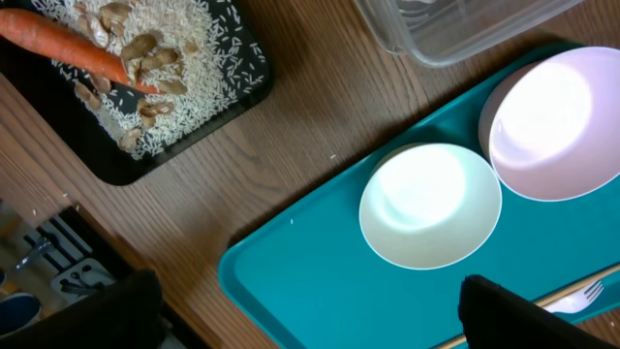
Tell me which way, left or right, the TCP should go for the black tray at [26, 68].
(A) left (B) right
A
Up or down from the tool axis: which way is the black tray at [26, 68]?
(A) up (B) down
A
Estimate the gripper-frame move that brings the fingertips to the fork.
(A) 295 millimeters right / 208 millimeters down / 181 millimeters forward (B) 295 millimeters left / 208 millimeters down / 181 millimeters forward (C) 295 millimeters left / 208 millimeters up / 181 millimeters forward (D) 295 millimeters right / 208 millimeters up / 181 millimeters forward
A
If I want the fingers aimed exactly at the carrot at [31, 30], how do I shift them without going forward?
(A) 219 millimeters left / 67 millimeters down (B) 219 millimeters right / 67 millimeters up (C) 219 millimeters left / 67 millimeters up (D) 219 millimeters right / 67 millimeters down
C
